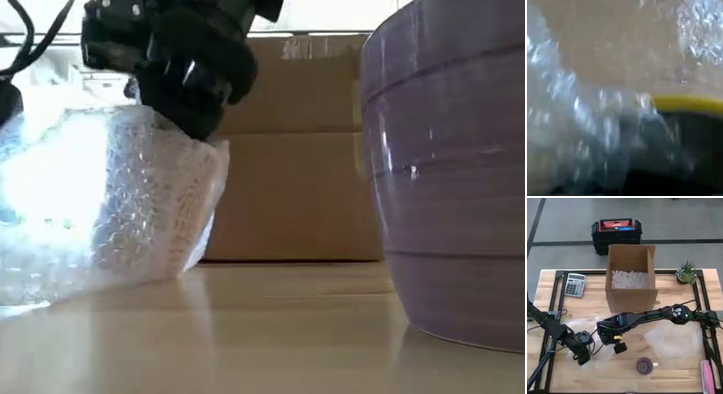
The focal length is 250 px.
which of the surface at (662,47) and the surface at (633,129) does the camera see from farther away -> The surface at (662,47)
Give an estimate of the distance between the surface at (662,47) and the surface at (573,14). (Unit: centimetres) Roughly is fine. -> Approx. 6 cm
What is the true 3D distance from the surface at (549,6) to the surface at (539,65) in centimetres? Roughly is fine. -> Approx. 4 cm
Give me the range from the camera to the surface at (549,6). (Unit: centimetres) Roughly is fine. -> Approx. 15 cm
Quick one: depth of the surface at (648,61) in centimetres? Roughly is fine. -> Approx. 15 cm
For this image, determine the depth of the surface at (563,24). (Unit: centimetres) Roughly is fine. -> Approx. 15 cm
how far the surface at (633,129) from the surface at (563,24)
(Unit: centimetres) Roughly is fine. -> Approx. 9 cm
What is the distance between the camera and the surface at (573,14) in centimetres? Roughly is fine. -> Approx. 15 cm
